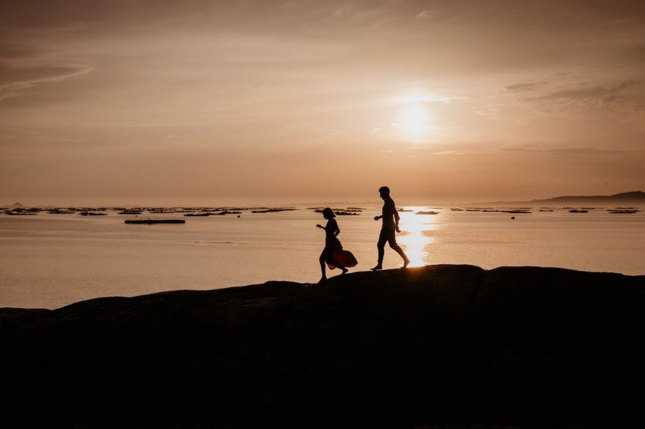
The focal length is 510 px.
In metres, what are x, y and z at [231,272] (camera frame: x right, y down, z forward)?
(-7.32, 4.69, 40.84)

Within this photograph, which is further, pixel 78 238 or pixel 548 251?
pixel 78 238

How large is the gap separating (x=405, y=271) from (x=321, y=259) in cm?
294

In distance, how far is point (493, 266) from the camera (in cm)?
4334

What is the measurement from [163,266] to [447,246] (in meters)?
34.3

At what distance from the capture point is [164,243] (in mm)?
66938

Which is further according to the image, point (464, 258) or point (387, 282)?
point (464, 258)

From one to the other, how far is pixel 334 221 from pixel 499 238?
215 feet

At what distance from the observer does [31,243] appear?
68.9 m

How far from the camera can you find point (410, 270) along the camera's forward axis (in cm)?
1456

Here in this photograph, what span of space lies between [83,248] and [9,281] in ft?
77.0

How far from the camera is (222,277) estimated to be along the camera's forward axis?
38.5 metres

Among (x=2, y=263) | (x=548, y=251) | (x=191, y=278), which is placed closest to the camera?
(x=191, y=278)

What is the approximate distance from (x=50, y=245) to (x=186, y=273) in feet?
113

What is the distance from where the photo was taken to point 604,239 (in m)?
72.5

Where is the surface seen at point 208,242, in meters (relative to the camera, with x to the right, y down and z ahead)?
(-15.20, 3.81, 67.88)

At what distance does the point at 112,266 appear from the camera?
45.0 m

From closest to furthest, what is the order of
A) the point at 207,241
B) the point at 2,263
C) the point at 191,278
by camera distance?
the point at 191,278, the point at 2,263, the point at 207,241

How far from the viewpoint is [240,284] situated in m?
34.7

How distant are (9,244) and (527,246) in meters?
66.2

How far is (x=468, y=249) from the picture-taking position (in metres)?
57.8

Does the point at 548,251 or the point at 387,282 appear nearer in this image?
the point at 387,282

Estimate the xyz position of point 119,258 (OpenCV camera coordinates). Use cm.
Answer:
(-2010, 437, 5028)
